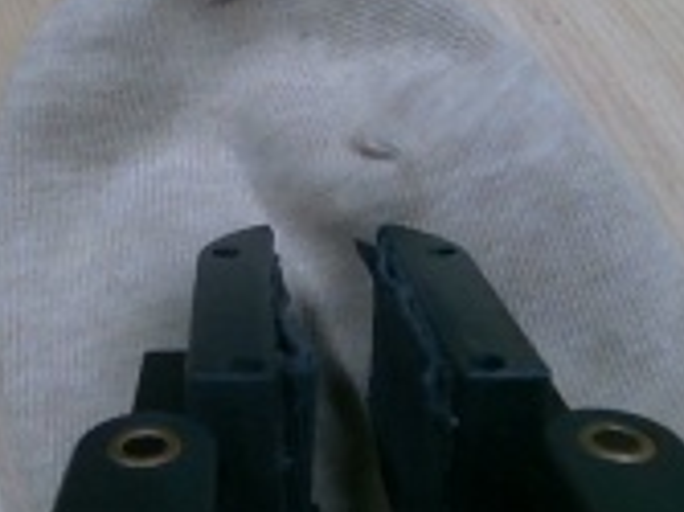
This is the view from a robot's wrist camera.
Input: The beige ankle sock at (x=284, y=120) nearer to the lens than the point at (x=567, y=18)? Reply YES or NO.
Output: YES
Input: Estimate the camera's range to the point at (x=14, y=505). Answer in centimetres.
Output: 9.8cm
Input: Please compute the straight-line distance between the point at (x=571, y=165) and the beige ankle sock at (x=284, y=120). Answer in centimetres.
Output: 3.7cm
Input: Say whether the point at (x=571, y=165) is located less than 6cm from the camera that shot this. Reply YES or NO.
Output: NO
